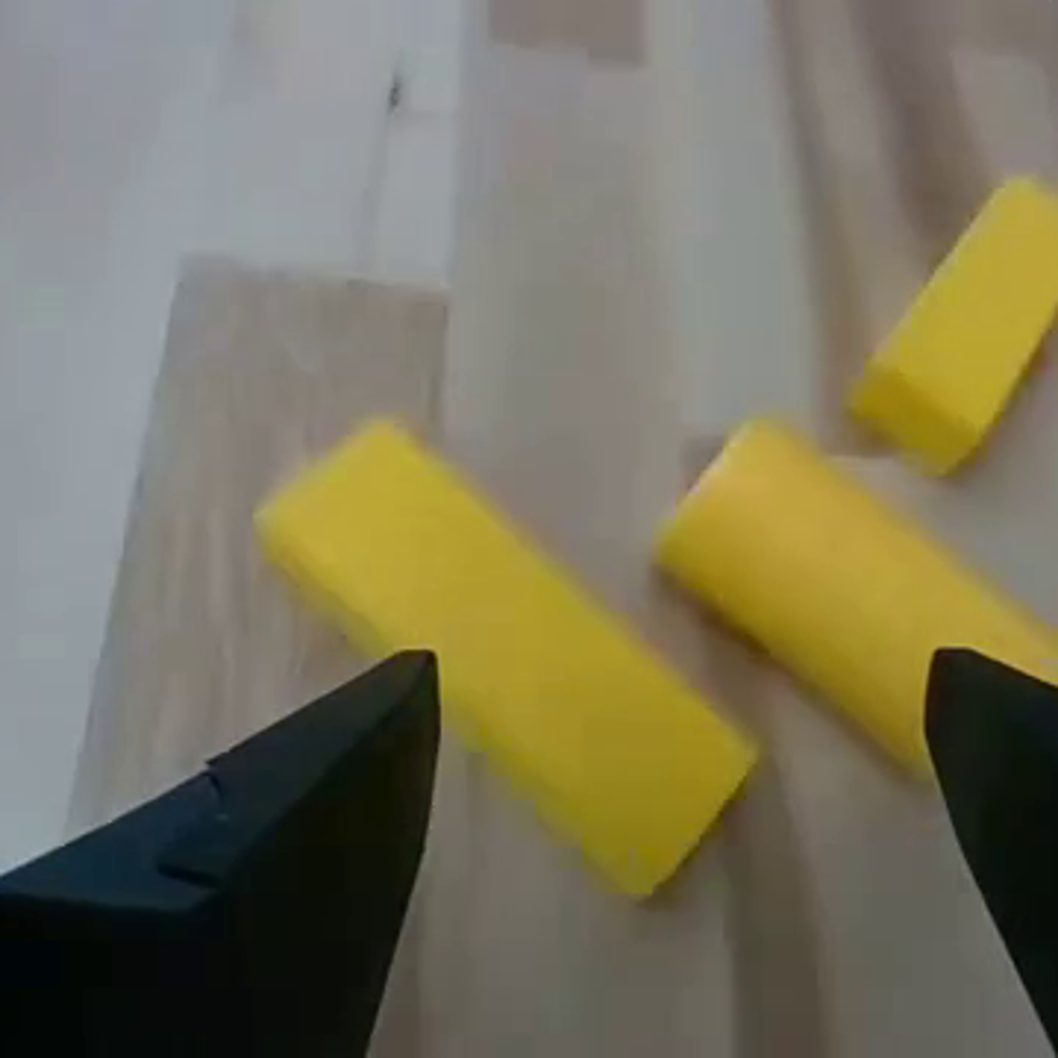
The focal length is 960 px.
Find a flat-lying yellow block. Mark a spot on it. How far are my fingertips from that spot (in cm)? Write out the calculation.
Where the fingertips would meet: at (679, 704), depth: about 11.0 cm
Flat-lying yellow block: at (806, 562), depth: about 13.7 cm
Ahead = object depth - fingertip depth = 13.7 - 11.0 = 2.7 cm
Right of the fingertips: about 2.1 cm
Down from the fingertips: about -1.5 cm
Total distance = sqrt(ahead^2 + right^2 + down^2) = sqrt(2.7^2 + 2.1^2 + (-1.5)^2) = 3.7 cm
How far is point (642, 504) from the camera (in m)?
0.165
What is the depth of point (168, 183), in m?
0.169
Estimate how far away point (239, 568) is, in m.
0.142
